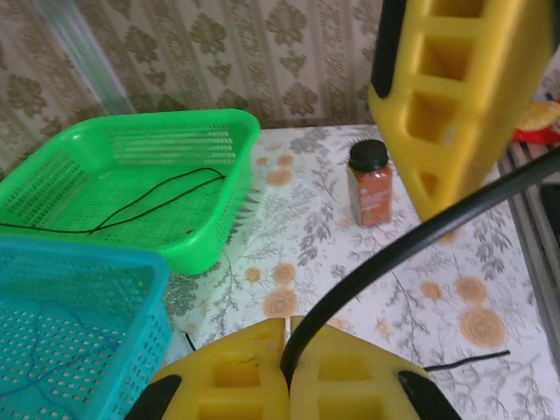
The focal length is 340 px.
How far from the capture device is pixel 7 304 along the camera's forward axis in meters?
0.456

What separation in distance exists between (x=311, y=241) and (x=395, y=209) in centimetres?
11.7

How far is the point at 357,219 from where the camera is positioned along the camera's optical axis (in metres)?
0.434

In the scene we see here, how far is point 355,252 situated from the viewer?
1.349ft

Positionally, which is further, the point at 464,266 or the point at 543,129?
the point at 543,129

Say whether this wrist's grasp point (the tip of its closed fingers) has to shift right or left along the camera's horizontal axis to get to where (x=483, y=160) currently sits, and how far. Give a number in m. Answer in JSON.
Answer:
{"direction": "right", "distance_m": 0.041}

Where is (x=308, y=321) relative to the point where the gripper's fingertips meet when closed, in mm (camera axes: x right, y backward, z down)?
(3, 29, -13)

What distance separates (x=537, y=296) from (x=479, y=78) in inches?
14.27

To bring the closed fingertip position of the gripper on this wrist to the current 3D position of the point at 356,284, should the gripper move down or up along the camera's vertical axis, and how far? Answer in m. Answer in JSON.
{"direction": "up", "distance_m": 0.021}

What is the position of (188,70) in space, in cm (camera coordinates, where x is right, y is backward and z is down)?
(-18.0, -64.8, -26.8)

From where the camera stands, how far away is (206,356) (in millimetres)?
71

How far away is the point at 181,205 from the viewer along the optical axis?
0.529 metres

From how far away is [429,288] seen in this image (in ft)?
1.185

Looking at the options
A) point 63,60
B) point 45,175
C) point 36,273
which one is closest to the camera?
point 36,273

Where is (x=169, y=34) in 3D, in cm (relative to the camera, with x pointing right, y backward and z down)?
(-20.2, -60.2, -31.3)

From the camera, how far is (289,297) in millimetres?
388

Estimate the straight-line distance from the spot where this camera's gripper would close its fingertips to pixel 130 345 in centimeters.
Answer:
22.4

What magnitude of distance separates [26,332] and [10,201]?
0.198 metres

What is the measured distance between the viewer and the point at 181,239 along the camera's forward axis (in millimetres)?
347

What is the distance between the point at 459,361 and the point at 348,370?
0.296 m

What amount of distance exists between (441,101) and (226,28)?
0.590m

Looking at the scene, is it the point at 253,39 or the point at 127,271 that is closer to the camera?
the point at 127,271

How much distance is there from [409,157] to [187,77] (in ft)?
2.181

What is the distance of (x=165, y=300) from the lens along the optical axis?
0.417 meters

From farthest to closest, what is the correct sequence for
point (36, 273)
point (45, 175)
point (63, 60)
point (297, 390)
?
1. point (63, 60)
2. point (45, 175)
3. point (36, 273)
4. point (297, 390)

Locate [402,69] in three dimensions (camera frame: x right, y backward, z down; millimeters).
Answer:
(26, -75, -31)

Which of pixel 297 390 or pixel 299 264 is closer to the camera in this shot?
pixel 297 390
